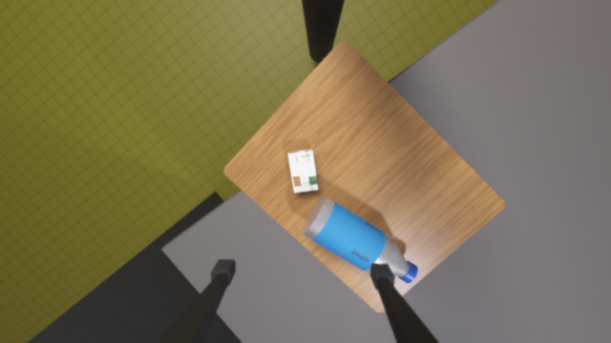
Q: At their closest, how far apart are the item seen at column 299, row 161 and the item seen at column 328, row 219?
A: 0.5 inches
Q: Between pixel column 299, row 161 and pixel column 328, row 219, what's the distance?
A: 3.7 inches
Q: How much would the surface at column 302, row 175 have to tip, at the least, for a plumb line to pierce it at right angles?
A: 0 degrees
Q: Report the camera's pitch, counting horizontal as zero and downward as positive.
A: 79 degrees
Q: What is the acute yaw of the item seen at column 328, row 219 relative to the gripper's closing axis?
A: 31 degrees
